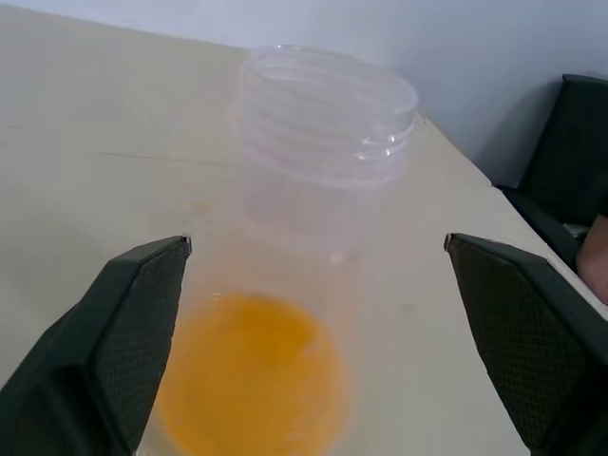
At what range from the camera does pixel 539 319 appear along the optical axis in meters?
0.064

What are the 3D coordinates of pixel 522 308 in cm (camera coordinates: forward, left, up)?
(6.9, -4.1, -1.5)

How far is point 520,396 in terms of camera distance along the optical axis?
69mm

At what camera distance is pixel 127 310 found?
6.3 cm

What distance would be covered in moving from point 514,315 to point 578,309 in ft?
0.037

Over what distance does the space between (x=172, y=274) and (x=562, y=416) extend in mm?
81

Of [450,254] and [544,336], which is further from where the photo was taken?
[450,254]

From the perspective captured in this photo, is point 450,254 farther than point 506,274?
Yes

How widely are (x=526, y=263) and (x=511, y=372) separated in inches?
0.84

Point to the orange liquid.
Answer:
(252, 390)

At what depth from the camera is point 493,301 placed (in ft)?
0.256

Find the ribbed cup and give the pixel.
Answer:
[328, 143]

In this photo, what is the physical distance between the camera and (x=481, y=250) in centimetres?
8.5

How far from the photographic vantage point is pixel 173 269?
9.1 cm

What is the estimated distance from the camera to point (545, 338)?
0.063 metres

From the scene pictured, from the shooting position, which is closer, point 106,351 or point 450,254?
point 106,351

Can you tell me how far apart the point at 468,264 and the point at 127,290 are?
0.075m

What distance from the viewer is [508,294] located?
0.239ft

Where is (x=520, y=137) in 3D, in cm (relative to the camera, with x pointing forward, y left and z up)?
(86.1, -51.3, 21.0)
